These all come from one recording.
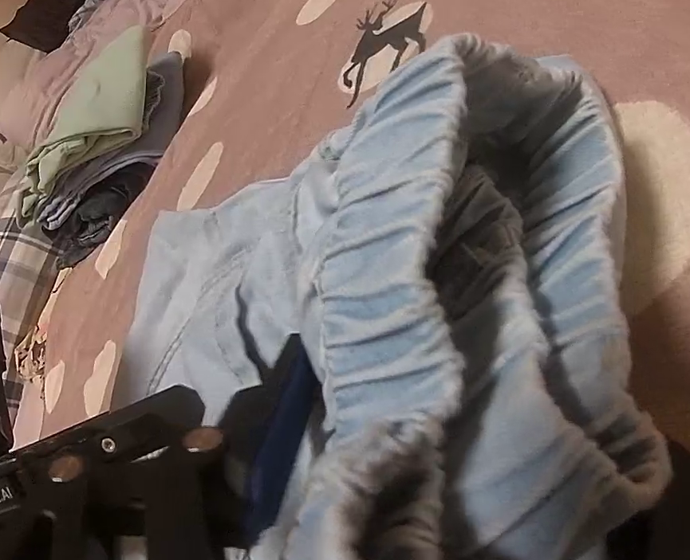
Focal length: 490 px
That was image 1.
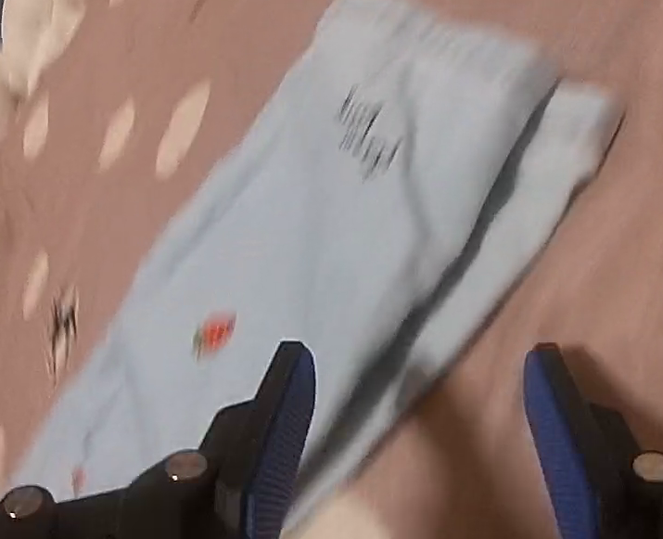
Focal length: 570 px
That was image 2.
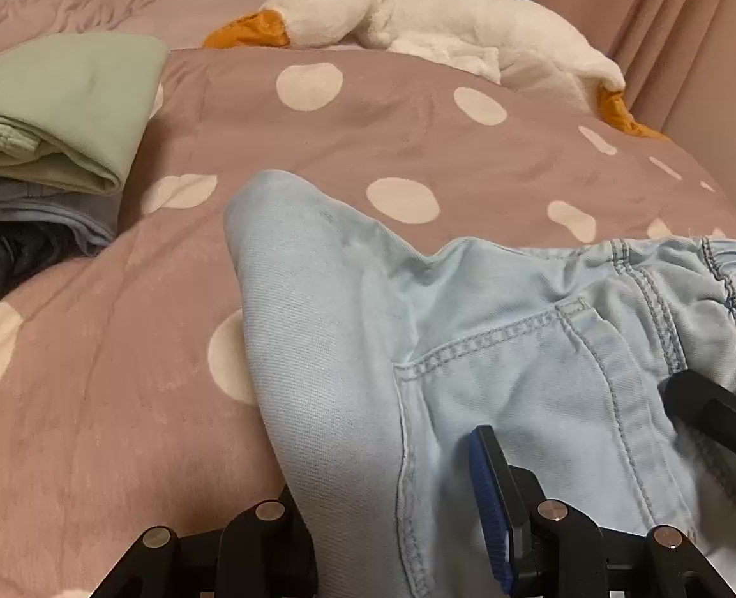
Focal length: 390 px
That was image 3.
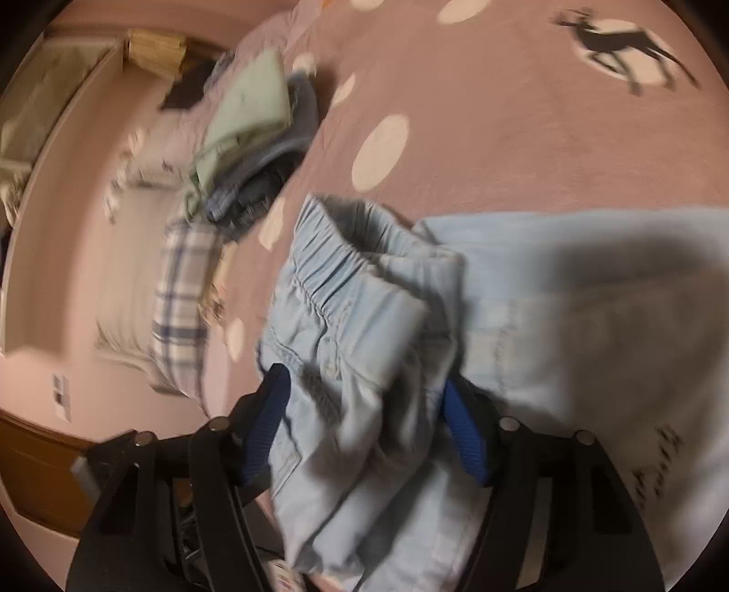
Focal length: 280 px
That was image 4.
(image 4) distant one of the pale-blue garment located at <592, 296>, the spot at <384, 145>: the spot at <384, 145>
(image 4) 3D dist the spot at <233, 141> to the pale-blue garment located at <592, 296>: 34.7 centimeters
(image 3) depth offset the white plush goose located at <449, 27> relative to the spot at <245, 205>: 40.4 centimeters
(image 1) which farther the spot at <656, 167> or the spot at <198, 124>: the spot at <198, 124>
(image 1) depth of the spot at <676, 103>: 10.3 centimeters
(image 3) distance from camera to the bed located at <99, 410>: 15.7 centimeters
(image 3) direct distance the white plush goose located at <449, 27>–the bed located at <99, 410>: 67.5 centimeters
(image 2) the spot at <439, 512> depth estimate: 12.1 centimeters
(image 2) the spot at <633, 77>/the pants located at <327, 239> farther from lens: the pants located at <327, 239>
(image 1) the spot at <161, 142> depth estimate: 50.3 centimeters
